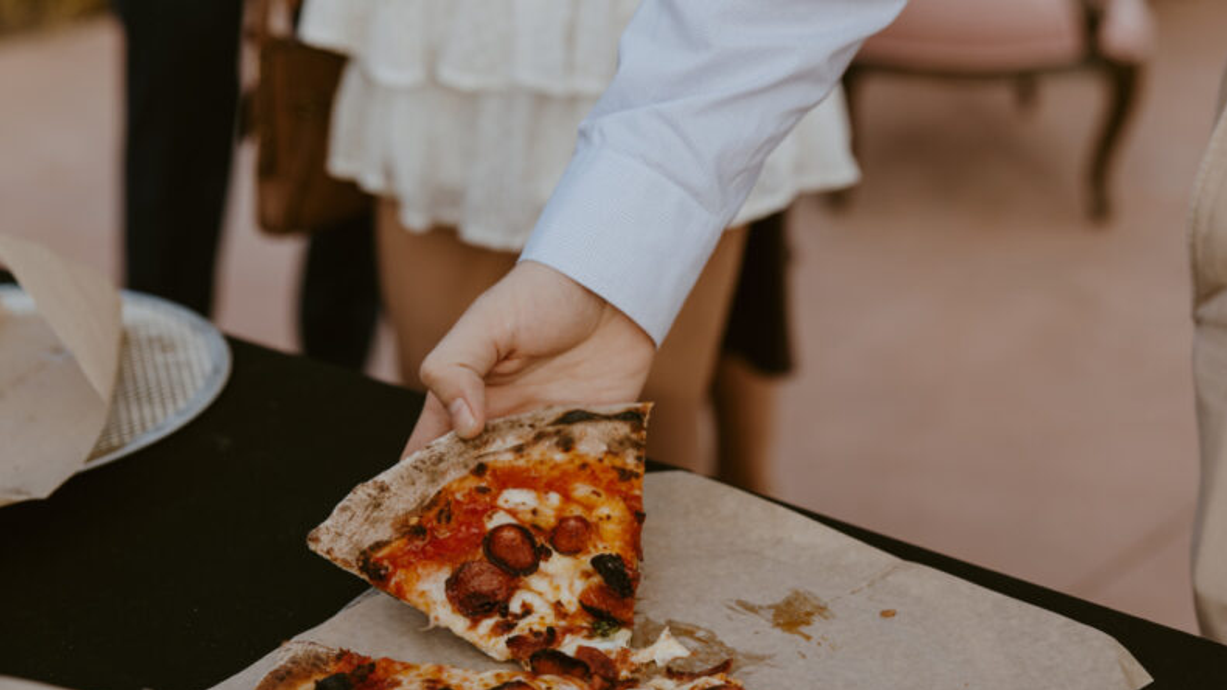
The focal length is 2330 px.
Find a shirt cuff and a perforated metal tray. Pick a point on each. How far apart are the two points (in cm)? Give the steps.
Shirt cuff: pixel (625, 236), depth ≈ 105.4 cm
Perforated metal tray: pixel (152, 372), depth ≈ 115.5 cm
Offset across the image ≈ 24.0 cm
Depth offset = 115.5 − 105.4 = 10.1 cm
Straight-line distance = √(offset across the image² + depth offset²) = √(24.0² + 10.1²) = 26.0 cm
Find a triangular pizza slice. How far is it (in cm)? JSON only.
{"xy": [507, 532], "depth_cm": 98.9}
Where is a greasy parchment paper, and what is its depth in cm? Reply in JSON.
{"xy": [802, 656], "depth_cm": 95.0}
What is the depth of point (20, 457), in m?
1.069
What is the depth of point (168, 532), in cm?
103.2
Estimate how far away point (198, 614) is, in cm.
97.4
